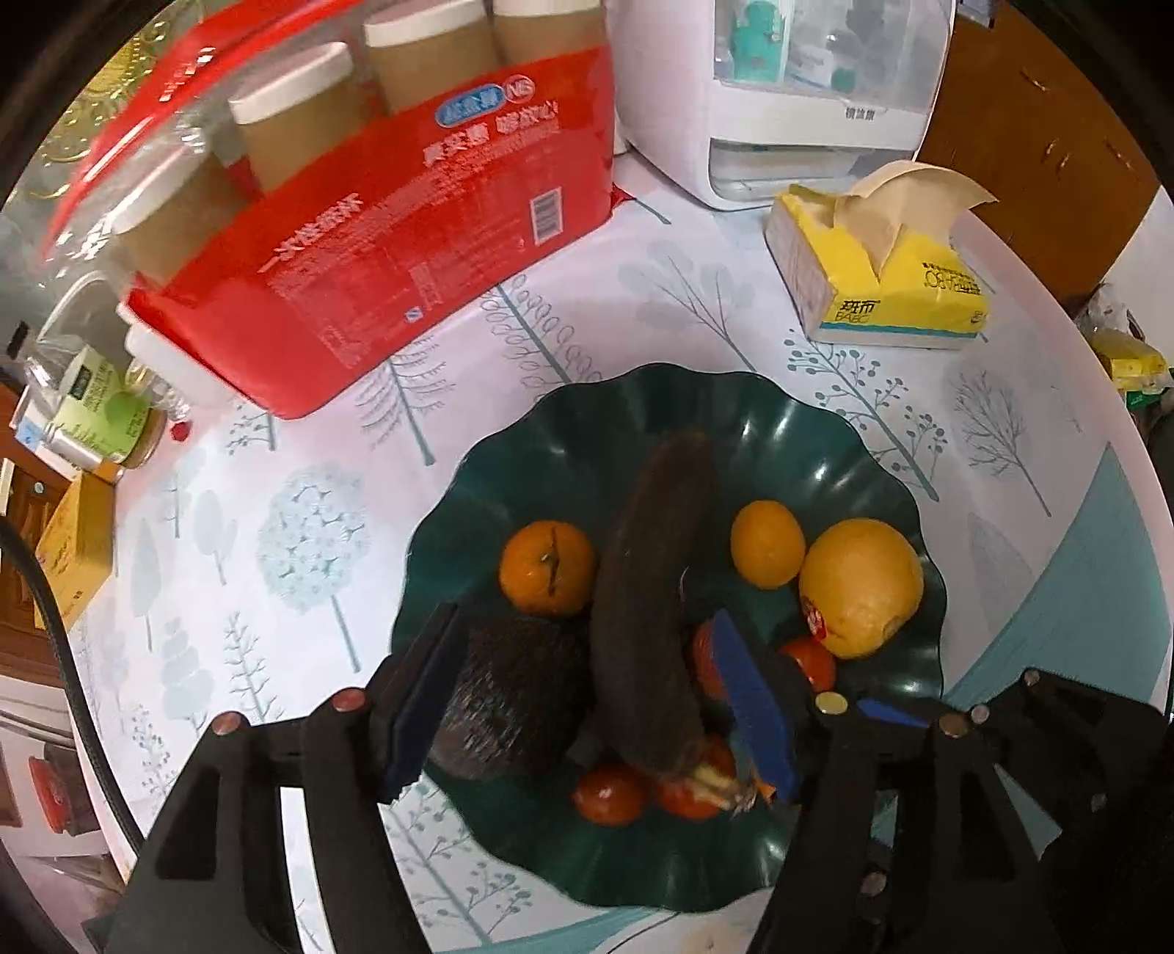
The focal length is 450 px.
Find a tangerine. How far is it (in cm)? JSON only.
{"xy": [547, 576], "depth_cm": 16.1}
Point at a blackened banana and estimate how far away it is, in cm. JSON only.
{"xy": [646, 587], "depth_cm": 15.7}
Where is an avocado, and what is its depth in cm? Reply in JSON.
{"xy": [513, 697], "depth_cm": 13.2}
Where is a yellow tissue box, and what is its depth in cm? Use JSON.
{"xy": [880, 286], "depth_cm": 18.5}
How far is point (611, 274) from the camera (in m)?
0.26
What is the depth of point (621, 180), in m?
0.30
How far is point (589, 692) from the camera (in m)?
0.15
